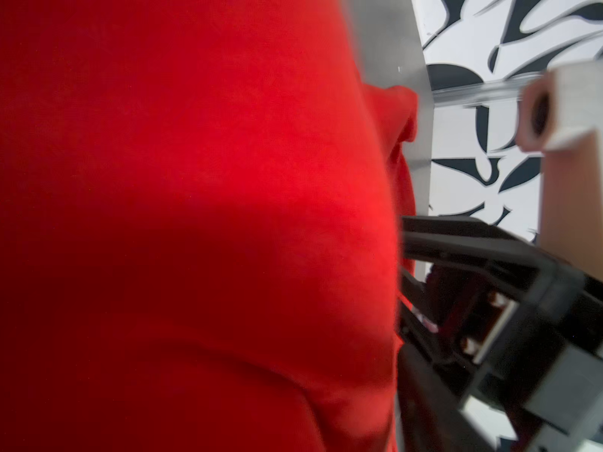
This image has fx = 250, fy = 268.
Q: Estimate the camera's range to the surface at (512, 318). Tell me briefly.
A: Looks like 8.2 centimetres.
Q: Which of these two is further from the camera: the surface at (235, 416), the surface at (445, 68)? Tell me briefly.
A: the surface at (445, 68)
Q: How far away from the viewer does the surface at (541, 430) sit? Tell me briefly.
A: It's about 7.7 centimetres away.
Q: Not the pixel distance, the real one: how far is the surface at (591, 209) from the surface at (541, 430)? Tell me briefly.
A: The distance is about 7.5 centimetres.
